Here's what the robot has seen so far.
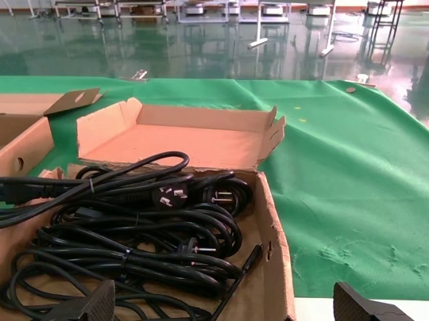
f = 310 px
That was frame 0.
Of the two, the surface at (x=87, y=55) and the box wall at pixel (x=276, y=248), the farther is the surface at (x=87, y=55).
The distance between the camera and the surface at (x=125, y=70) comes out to 324 cm.
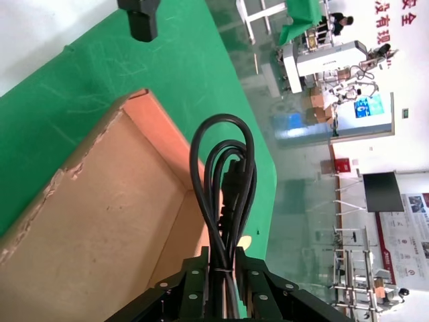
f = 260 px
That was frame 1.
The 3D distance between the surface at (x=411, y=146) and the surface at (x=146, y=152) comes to 757 cm.
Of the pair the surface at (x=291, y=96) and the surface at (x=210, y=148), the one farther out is the surface at (x=291, y=96).
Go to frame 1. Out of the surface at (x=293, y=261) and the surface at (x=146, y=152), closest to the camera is the surface at (x=146, y=152).
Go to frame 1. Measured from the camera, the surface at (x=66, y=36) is 28 cm away.
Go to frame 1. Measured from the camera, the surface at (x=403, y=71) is 528 cm away.
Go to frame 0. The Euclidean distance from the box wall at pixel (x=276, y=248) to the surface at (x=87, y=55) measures 406 cm.
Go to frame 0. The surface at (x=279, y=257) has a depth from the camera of 23 cm.
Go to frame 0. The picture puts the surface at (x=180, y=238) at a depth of 30 cm.
